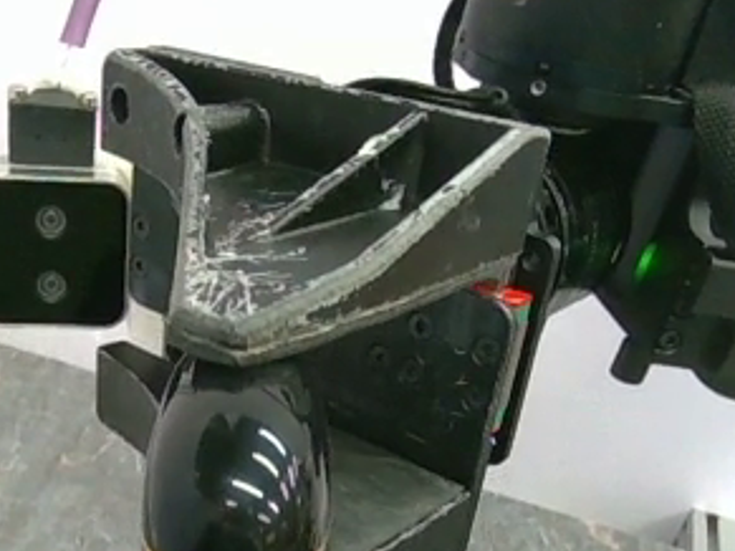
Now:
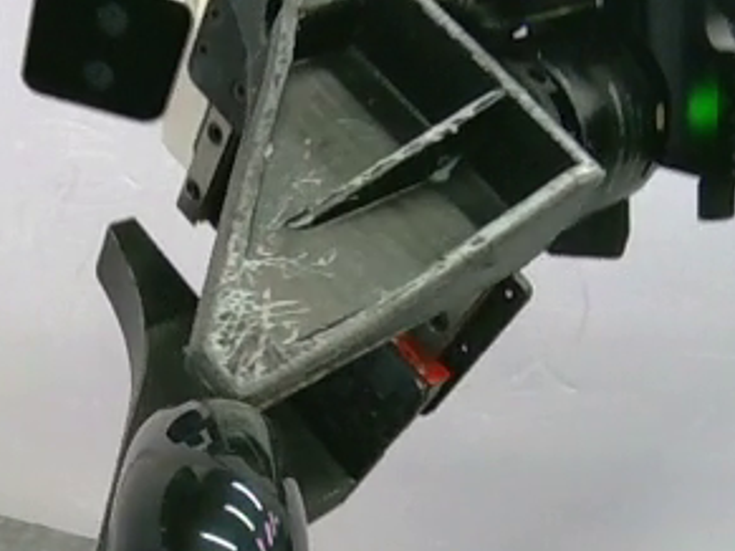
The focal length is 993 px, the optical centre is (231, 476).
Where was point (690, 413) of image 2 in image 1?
out of view
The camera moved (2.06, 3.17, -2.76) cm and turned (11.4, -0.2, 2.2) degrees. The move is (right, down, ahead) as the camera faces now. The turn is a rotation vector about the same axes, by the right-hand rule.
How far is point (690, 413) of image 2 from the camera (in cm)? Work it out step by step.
Match in image 1: out of view, so can't triangulate
Estimated depth ≈ 68.3 cm
